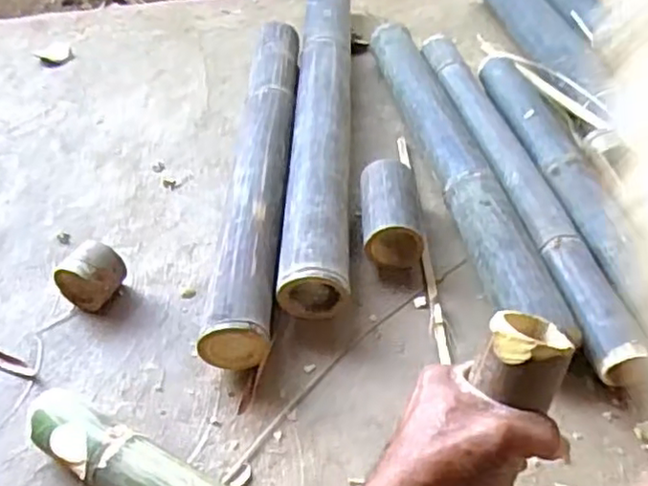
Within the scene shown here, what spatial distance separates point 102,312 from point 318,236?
0.290 metres

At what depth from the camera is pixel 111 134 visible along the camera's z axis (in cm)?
107.9

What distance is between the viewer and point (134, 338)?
2.617ft

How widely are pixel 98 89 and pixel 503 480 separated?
3.234 feet

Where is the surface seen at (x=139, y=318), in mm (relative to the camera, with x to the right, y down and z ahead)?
(-227, 92, 818)

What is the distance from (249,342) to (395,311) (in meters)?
0.187

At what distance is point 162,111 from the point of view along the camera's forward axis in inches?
43.53

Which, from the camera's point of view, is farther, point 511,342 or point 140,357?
point 140,357

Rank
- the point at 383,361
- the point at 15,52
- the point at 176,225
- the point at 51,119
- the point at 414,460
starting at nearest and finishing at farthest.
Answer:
the point at 414,460 < the point at 383,361 < the point at 176,225 < the point at 51,119 < the point at 15,52

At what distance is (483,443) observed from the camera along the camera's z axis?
1.313 feet

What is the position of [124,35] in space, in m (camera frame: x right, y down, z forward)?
(-0.381, -0.396, 1.274)

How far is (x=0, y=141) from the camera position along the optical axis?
1.078 meters

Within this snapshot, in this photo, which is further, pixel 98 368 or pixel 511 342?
pixel 98 368

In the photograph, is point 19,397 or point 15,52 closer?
point 19,397

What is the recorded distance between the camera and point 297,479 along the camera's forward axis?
0.658 meters

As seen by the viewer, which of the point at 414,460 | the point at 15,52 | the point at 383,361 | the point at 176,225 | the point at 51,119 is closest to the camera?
the point at 414,460

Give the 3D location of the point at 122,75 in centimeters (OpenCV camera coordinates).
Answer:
(-36.1, -30.1, 119.2)

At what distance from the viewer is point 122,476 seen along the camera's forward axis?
0.611 m

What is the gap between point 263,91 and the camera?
0.979m

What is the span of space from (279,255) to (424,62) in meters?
0.454

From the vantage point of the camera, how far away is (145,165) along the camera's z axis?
101.1cm

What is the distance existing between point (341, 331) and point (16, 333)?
1.300 feet

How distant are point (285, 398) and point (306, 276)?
5.29 inches
